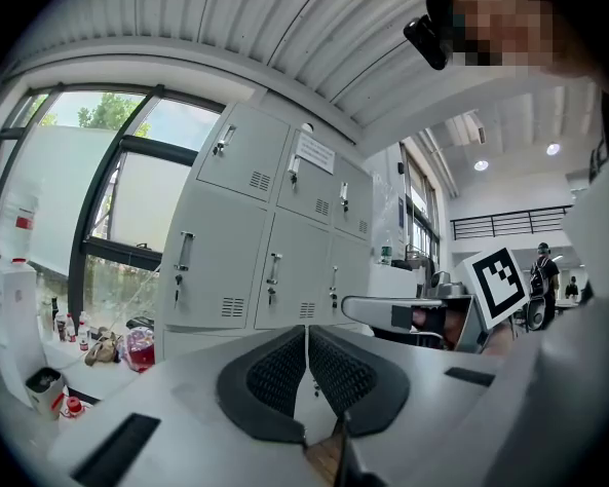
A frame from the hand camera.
### Nearer to camera: the point at [271, 108], or the locker doors near [269, 265]?
the locker doors near [269, 265]

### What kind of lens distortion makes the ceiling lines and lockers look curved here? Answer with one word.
Fisheye

### What's the range from the camera to the point at [338, 343]?
7.8 centimetres

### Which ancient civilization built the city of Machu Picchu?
Machu Picchu was built by the Inca civilization in the 15th century.

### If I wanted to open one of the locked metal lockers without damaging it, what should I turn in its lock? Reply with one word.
Key

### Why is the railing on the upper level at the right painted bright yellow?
The railing on the upper level is actually black, not yellow.

